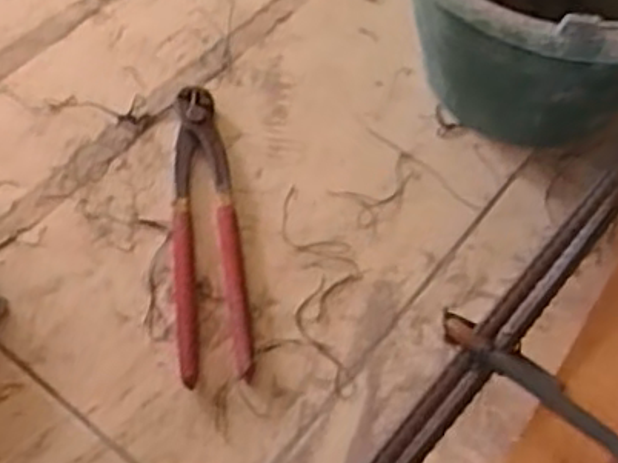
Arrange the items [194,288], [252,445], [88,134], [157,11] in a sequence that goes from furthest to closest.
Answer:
1. [157,11]
2. [88,134]
3. [194,288]
4. [252,445]

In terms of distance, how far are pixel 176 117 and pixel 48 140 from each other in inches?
3.61

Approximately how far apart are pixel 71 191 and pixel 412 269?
24.4 cm

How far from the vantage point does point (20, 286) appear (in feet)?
1.92

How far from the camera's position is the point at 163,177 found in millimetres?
628

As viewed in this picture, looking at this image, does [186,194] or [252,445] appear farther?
[186,194]

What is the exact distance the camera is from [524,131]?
632mm

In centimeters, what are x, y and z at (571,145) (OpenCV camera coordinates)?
(20.0, -6.5, 64.2)

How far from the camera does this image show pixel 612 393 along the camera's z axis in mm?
498

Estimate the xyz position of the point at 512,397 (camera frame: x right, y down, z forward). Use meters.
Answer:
(0.125, 0.102, 0.532)

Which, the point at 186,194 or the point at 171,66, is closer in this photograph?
the point at 186,194

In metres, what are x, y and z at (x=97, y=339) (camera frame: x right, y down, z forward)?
(-0.129, 0.065, 0.563)

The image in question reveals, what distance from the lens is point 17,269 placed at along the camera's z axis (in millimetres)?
592

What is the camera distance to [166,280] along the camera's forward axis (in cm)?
58.2

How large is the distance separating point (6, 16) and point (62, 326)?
30.1 cm

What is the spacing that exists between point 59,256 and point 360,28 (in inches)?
11.89

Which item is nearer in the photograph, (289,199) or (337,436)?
(337,436)

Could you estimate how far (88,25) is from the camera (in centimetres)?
71.6

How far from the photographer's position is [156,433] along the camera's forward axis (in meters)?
0.53

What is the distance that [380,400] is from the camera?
1.774 feet

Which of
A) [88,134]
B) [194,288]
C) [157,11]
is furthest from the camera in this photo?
[157,11]

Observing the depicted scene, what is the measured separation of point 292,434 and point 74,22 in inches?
15.49
